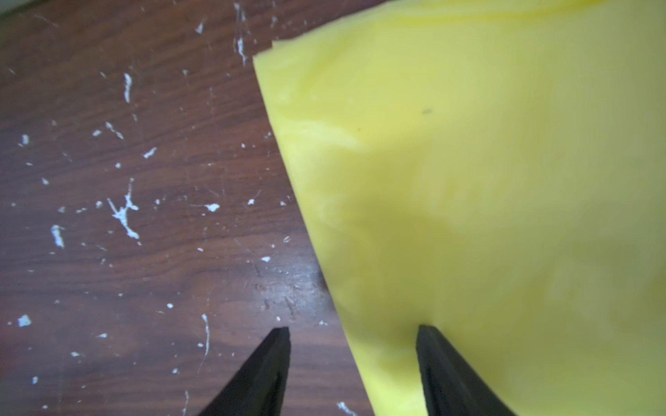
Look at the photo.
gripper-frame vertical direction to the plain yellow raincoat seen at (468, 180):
Up.
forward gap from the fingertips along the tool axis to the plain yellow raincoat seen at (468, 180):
2 centimeters.
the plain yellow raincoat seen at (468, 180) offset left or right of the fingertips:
Right 4 centimeters.
